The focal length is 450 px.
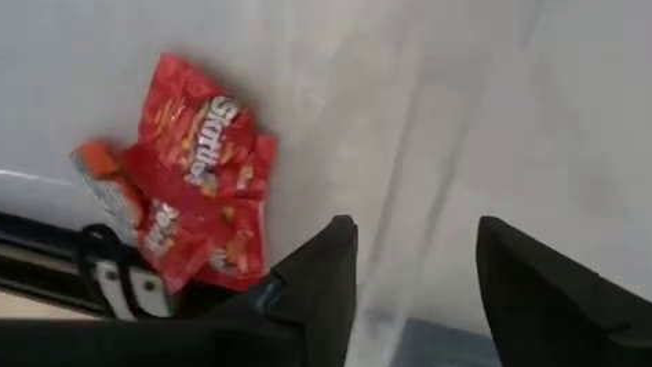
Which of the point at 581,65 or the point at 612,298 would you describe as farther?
the point at 581,65

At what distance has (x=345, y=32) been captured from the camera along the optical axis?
8.95 inches

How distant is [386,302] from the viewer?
1.083ft

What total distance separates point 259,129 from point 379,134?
2.86 inches

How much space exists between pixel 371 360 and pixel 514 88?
0.240 meters

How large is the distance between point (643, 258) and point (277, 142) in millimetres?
234

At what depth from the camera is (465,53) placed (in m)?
0.218

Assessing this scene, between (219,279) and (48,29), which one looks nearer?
(48,29)

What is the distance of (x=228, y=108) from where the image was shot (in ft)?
0.830

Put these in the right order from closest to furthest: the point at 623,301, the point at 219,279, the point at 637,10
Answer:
the point at 623,301
the point at 637,10
the point at 219,279

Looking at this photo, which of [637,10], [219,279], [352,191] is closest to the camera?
[637,10]

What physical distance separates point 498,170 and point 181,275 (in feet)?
0.717

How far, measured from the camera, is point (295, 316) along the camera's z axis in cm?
6.3

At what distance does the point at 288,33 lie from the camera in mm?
235

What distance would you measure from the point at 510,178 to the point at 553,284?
7.76 inches

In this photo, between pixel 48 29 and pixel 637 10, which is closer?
pixel 637 10

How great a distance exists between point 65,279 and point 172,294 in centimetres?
11.0

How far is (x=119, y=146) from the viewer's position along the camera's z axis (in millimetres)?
306

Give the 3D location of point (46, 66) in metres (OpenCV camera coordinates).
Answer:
(-0.172, -0.072, 0.285)

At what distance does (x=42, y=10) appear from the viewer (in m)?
0.263

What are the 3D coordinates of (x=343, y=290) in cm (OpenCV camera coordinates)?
(0.4, 2.1, 8.9)

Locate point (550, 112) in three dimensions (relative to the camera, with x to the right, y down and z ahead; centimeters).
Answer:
(11.8, -3.7, 22.4)

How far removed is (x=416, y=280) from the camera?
0.311m
